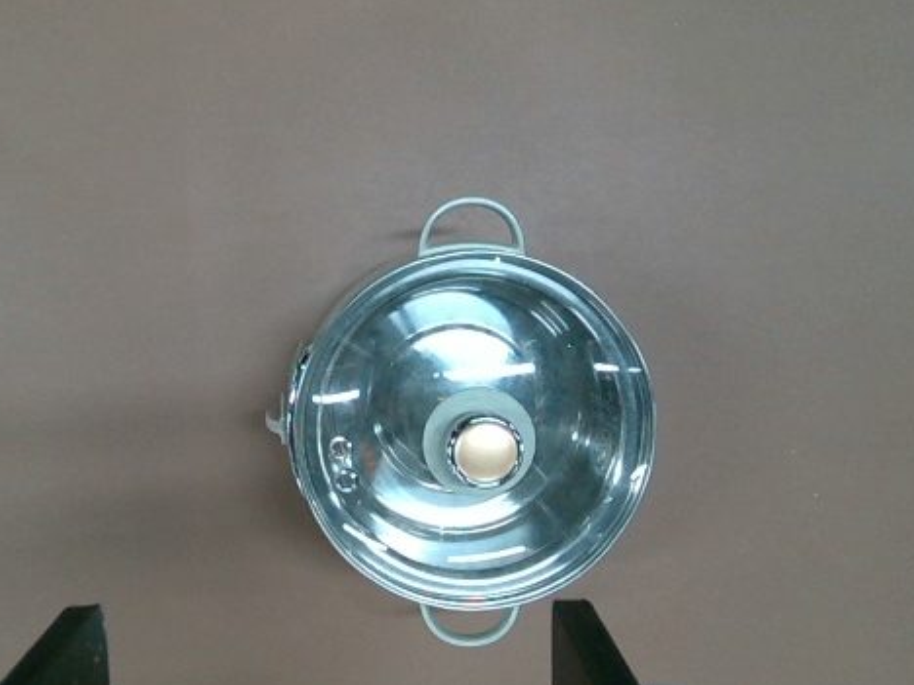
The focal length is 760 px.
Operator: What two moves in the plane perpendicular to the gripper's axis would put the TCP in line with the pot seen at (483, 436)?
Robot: 3.0 inches to the right, 1.2 inches down.
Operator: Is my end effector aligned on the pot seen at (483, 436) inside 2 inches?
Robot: Nope.
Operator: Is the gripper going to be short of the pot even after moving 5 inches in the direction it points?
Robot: Yep.
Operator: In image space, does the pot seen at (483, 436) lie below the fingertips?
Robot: Nope.
